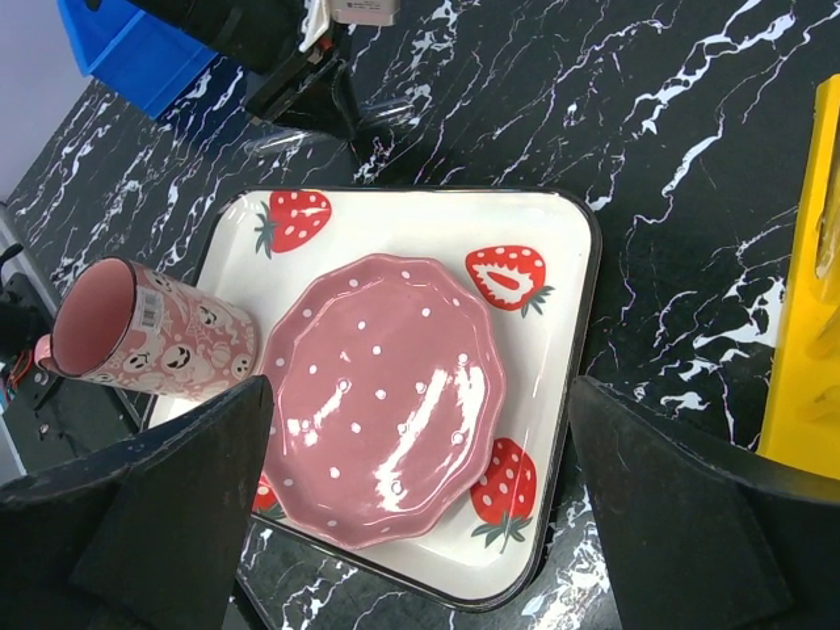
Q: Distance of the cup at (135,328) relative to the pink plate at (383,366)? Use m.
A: 0.16 m
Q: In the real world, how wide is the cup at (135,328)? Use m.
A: 0.08 m
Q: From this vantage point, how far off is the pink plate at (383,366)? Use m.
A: 0.36 m
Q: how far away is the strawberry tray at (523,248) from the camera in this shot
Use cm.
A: 35 cm
